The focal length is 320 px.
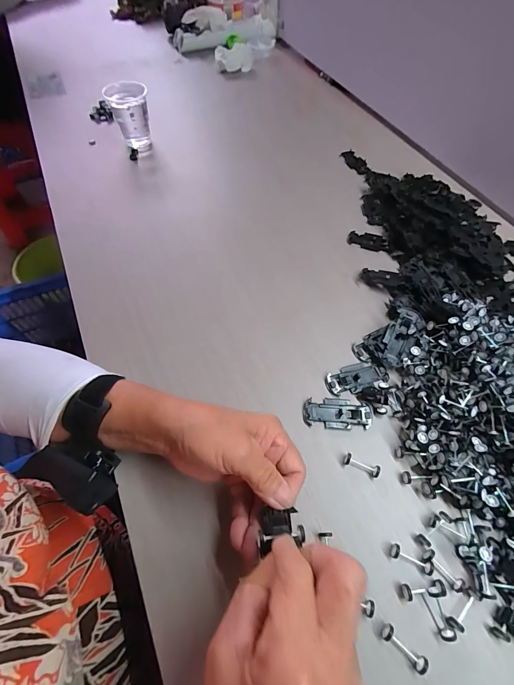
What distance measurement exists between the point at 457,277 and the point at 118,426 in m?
0.414

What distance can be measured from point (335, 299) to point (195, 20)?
0.779m

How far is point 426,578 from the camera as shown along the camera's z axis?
251 millimetres

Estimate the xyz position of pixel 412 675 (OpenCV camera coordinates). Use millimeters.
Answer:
(108, 232, 221)

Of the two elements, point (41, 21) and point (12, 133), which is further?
point (12, 133)

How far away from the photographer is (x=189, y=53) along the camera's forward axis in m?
0.725

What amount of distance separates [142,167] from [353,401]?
19.44 inches

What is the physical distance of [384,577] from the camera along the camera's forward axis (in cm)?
25.2

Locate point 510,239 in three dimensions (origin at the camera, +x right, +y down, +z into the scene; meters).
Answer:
(0.353, -0.144, 0.442)

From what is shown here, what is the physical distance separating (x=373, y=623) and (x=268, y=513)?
0.115m

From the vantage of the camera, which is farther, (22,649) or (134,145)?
(134,145)

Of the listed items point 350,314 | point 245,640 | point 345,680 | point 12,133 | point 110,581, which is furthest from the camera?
point 12,133

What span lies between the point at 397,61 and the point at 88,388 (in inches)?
31.24

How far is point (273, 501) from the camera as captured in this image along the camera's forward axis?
0.747ft

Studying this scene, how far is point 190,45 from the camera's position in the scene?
0.707 m

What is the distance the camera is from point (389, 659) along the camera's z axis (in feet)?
0.740

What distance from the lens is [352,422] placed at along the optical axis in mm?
310

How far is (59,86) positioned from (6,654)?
0.852 metres

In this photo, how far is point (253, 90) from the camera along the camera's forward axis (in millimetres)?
658

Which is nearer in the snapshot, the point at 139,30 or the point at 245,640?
the point at 245,640

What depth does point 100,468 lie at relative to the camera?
26.1cm

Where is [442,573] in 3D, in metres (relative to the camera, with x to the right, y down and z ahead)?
(0.148, 0.184, 0.253)

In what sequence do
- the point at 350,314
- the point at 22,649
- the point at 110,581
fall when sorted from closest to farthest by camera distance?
the point at 22,649 < the point at 110,581 < the point at 350,314
